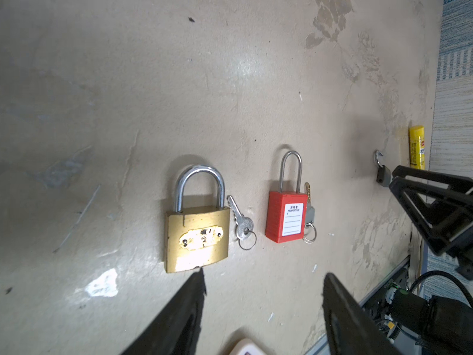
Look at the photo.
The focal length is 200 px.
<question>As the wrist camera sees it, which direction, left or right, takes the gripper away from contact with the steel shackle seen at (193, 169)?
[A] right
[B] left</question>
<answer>[A]</answer>
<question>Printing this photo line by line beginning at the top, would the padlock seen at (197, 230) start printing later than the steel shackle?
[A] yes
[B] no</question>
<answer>[A]</answer>
